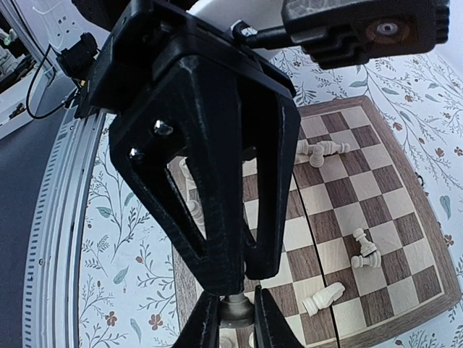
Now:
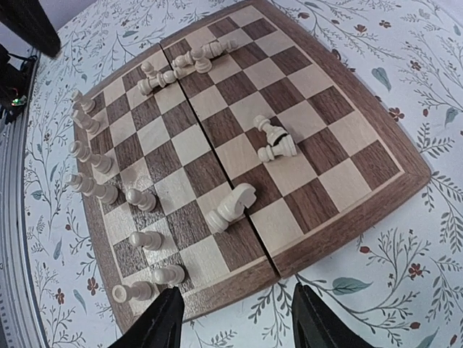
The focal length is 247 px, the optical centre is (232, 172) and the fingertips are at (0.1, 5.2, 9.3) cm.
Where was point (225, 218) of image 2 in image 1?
[318, 306]
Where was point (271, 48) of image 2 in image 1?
[374, 161]
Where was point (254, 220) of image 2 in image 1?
[335, 310]
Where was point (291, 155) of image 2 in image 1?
[375, 267]
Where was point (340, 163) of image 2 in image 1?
[404, 279]
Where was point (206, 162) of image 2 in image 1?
[307, 254]
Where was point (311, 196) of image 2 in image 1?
[379, 299]
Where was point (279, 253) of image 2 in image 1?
[346, 337]
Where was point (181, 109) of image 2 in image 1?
[291, 197]
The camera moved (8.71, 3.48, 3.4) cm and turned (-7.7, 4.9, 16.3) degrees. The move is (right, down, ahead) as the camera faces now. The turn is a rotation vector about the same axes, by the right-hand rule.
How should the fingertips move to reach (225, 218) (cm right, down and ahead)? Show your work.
In image 1: (318, 306)
Lens distortion: too large to triangulate
Depth ≈ 16.5 cm
Right of the camera = (x - centre x) * depth / focal length = (225 - 232) * 16.5 / 247 = -0.5 cm
Down from the camera = (y - centre y) * depth / focal length = (218 - 172) * 16.5 / 247 = 3.1 cm
Offset = (right, down, depth) - fingertips = (-0.5, 3.1, 16.5) - (0.1, 5.2, 9.3) = (-0.6, -2.1, 7.2) cm
Would the fingertips close on that exact spot? no
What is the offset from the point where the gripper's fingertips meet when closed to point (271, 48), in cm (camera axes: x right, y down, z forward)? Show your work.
In image 1: (374, 161)
Lens distortion: too large to triangulate
Depth ≈ 22.1 cm
Right of the camera ≈ 3.9 cm
Down from the camera ≈ -12.3 cm
Offset = (right, down, depth) - fingertips = (3.9, -12.3, 22.1) - (0.1, 5.2, 9.3) = (3.8, -17.5, 12.8) cm
Would the fingertips close on that exact spot? no
